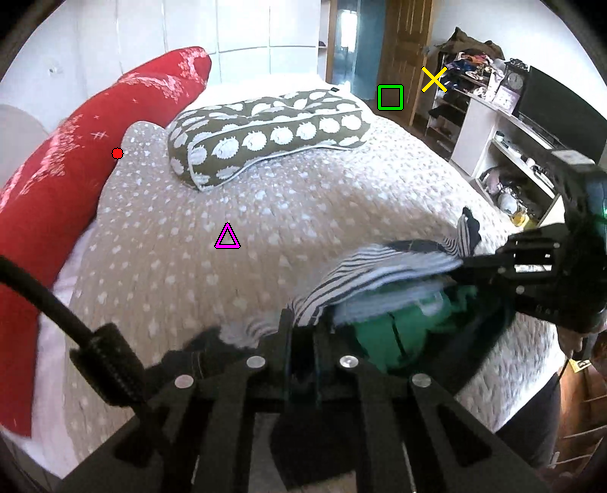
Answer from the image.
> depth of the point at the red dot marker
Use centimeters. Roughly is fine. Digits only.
36
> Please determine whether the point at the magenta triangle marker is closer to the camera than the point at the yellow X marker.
yes
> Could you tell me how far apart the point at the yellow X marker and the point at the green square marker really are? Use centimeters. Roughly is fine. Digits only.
83
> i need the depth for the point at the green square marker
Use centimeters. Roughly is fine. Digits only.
226
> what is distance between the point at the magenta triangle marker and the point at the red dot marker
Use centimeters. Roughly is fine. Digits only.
36
